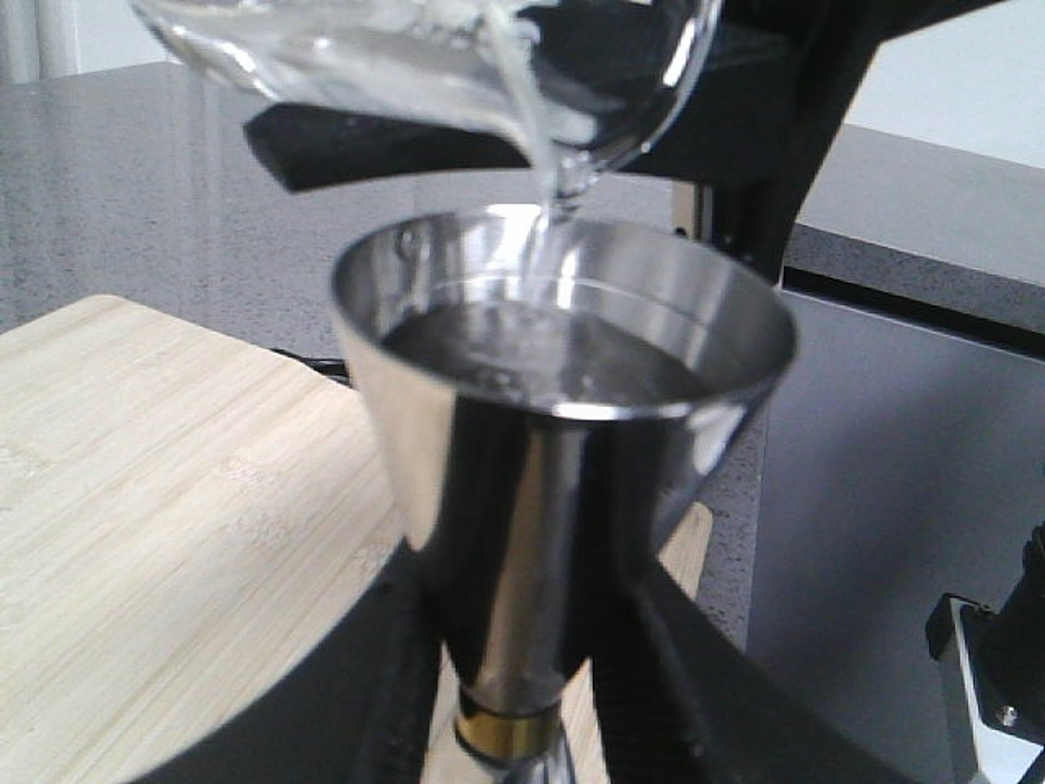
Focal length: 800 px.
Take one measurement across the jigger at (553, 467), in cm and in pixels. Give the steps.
True size ≈ 3.6 cm
Edges: (402, 512), (757, 407)
Apparent size = √((757 − 402)² + (512 − 407)²) = 370 px
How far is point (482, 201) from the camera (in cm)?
62.0
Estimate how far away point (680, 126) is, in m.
0.110
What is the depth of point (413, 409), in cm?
6.6
